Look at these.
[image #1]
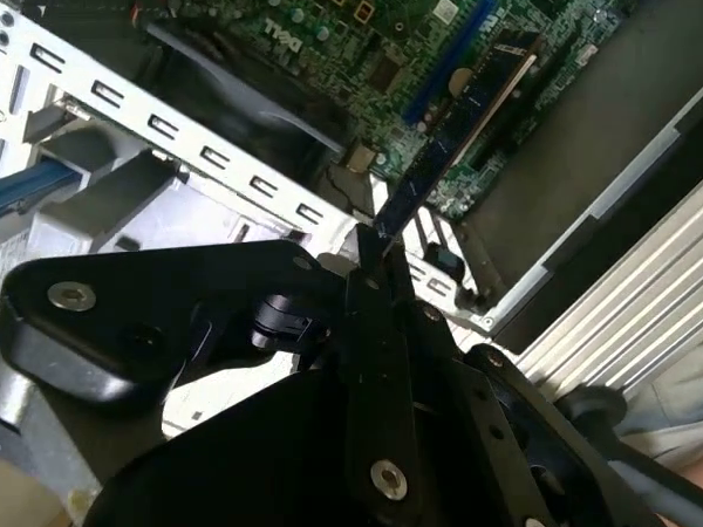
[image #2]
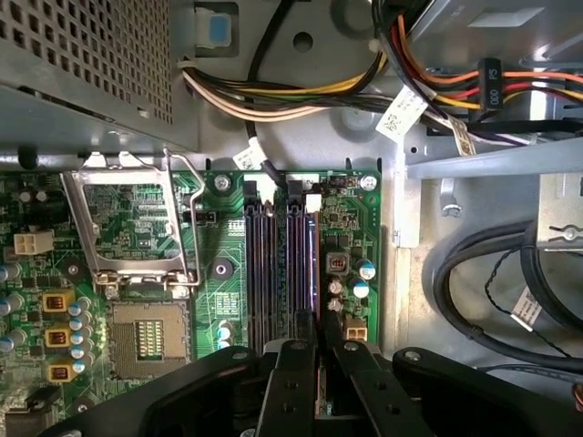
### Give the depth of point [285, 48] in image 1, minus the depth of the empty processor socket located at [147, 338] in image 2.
126 mm

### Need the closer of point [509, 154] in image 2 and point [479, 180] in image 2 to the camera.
point [509, 154] in image 2

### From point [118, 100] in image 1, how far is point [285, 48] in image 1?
164 mm

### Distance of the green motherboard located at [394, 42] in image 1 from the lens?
308 mm

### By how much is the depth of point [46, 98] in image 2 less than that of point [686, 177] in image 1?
120 mm

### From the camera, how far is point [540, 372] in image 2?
181 mm

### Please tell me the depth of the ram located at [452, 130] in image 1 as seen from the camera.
143 mm

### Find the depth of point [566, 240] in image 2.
138 mm

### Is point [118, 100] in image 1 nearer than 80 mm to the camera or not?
no

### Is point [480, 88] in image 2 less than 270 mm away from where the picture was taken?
yes

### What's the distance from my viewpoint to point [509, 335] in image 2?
200 mm

